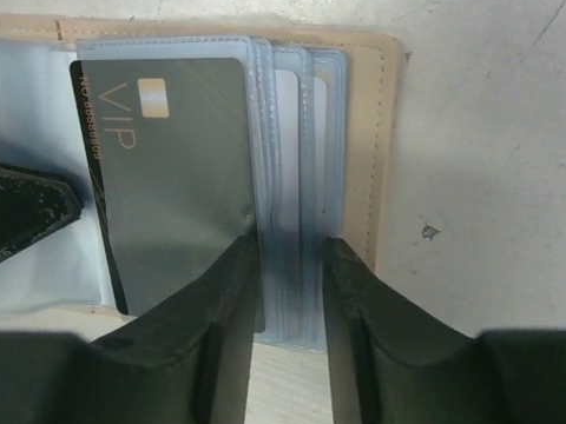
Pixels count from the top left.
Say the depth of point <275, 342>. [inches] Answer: Approx. 6.8 in
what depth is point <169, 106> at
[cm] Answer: Approx. 14.3 cm
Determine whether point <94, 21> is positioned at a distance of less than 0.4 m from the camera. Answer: Yes
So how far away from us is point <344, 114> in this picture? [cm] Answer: Approx. 14.3 cm
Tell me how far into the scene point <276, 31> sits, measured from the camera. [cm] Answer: Approx. 14.1 cm
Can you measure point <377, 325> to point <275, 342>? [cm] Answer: Approx. 9.6 cm
